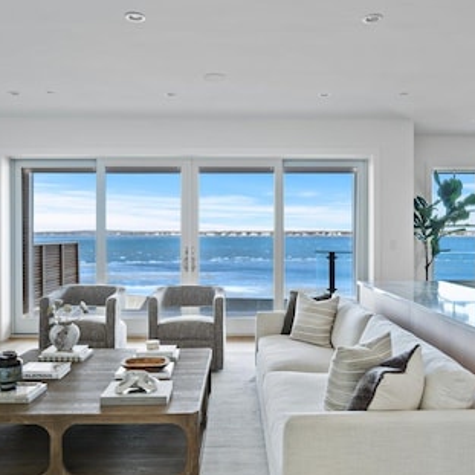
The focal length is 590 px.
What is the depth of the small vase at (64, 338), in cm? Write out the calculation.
Endpoints: (49, 336), (80, 336)
Actual size ≈ 21.6 cm
Apparent size = 80 - 49 = 31 px
Depth = focal length · actual size / apparent size = 590 · 21.6 / 31 = 411.1 cm
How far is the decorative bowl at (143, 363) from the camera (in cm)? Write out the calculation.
Endpoints: (123, 362), (168, 364)
Actual size ≈ 28.7 cm
Apparent size = √((168 - 123)² + (364 - 362)²) = 45 px
Depth = focal length · actual size / apparent size = 590 · 28.7 / 45 = 376.3 cm
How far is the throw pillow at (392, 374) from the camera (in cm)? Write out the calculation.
Endpoints: (355, 388), (424, 387)
Actual size ≈ 27.1 cm
Apparent size = √((424 - 355)² + (388 - 387)²) = 69 px
Depth = focal length · actual size / apparent size = 590 · 27.1 / 69 = 231.7 cm
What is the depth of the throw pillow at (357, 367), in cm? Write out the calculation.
Endpoints: (389, 332), (328, 410)
Actual size ≈ 43.3 cm
Apparent size = √((389 - 328)² + (410 - 332)²) = 99 px
Depth = focal length · actual size / apparent size = 590 · 43.3 / 99 = 258.1 cm
